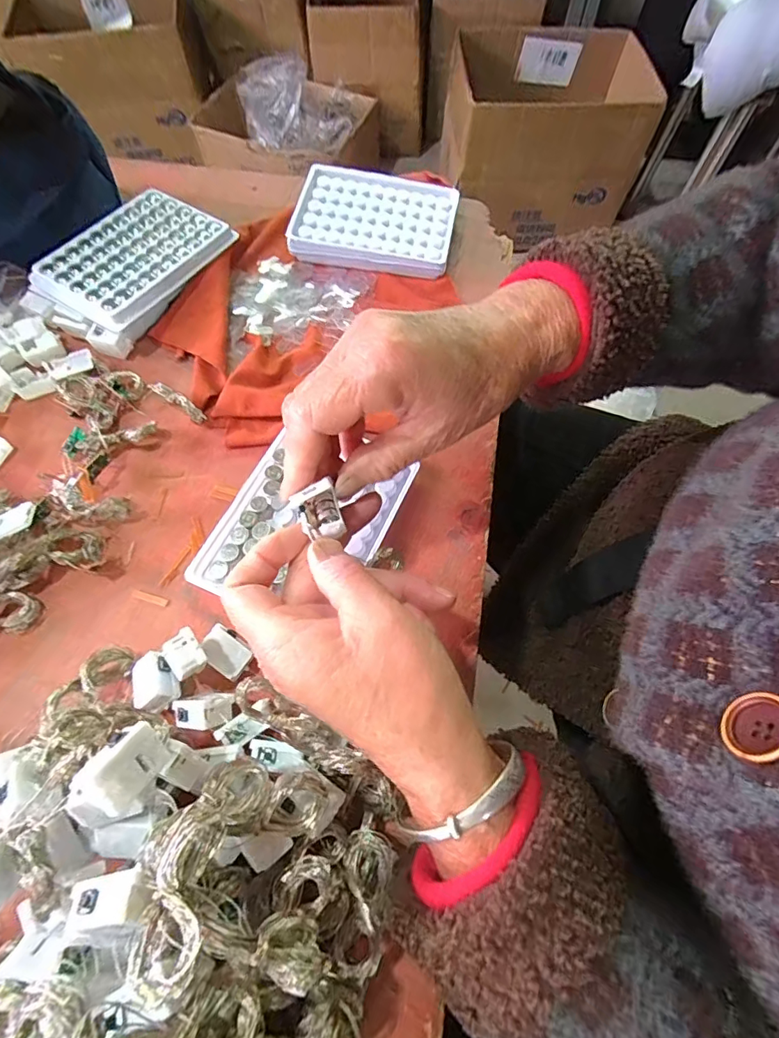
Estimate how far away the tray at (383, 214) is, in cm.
41.2
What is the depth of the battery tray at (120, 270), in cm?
37.5
